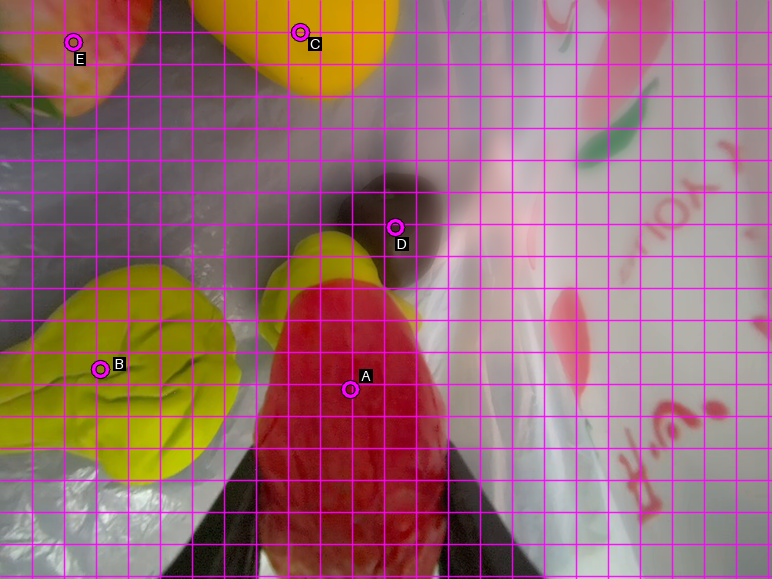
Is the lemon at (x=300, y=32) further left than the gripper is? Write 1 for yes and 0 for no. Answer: 1
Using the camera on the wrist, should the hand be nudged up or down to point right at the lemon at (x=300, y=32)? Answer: Up.
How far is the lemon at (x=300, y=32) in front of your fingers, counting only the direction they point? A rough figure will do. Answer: 0.06 m.
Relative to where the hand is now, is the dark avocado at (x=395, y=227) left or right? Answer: Right.
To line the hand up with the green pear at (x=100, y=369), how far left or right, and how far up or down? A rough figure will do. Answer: Left by 0.07 m, then up by 0.02 m.
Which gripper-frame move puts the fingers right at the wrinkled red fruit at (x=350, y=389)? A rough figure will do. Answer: Right by 0.00 m, then up by 0.03 m, then back by 0.00 m.
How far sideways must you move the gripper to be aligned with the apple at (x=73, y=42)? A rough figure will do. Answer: Left by 0.06 m.
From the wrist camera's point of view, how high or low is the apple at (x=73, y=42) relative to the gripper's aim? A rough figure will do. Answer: Up by 0.10 m.
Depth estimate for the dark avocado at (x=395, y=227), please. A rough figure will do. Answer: 0.17 m.
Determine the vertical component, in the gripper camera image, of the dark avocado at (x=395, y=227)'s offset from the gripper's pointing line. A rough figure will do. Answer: Up by 0.03 m.
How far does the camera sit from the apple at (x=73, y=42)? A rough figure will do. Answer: 0.08 m.
